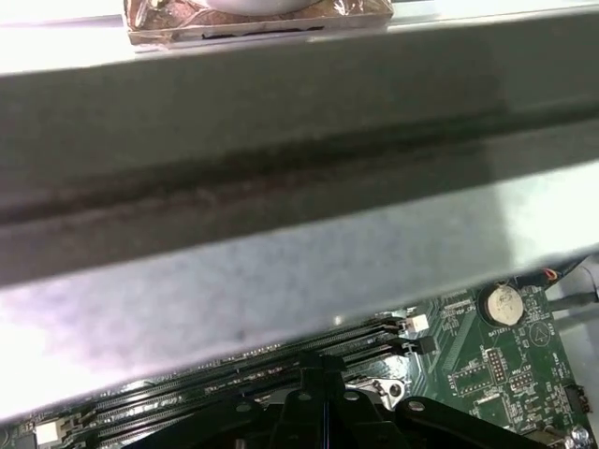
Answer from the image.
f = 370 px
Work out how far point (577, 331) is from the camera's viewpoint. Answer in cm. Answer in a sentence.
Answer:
The camera sees point (577, 331) at a depth of 21.3 centimetres.
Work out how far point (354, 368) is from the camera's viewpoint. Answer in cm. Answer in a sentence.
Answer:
The camera sees point (354, 368) at a depth of 17.1 centimetres.
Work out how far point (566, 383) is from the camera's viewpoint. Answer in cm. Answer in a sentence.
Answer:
The camera sees point (566, 383) at a depth of 18.9 centimetres.
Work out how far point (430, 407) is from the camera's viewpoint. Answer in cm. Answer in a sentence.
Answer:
The camera sees point (430, 407) at a depth of 10.4 centimetres.
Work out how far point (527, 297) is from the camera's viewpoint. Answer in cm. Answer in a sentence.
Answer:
The camera sees point (527, 297) at a depth of 19.4 centimetres.
